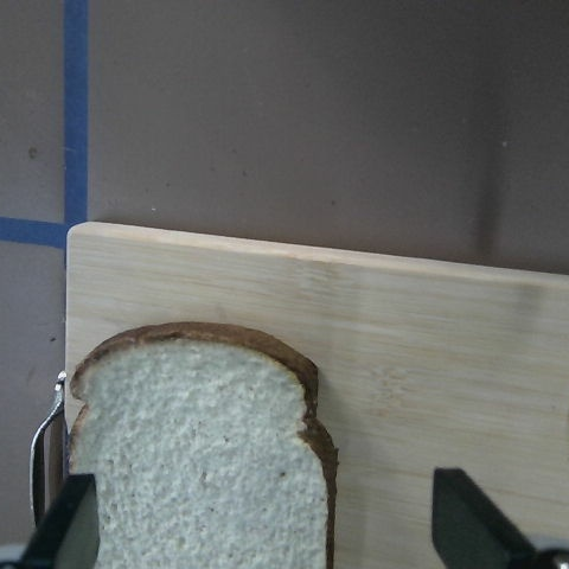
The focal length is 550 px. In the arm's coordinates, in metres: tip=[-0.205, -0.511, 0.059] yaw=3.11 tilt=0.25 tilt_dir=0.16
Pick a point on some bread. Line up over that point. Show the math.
Bread: at (206, 447)
Spot straight below the gripper: (276, 439)
Offset right in the image: about -0.026 m
Offset up in the image: about -0.007 m
Image right, in the arm's axes = (cos(yaw), sin(yaw)) = (cos(3.11), sin(3.11)) = (-1.000, 0.032)
Image up, in the arm's axes = (-sin(yaw), cos(yaw)) = (-0.032, -1.000)
Move = offset right * image right + offset up * image up = -0.026 * (-1.000, 0.032) + (-0.007) * (-0.032, -1.000) = (0.026, 0.006) m
New position = tip + move = (-0.205, -0.511) + (0.026, 0.006) = (-0.179, -0.505) m
Distance to move = sqrt(0.026^2 + 0.006^2) = 0.027 m
Lined up before the move (within 0.02 m)? 0.027 >= 0.02, so no
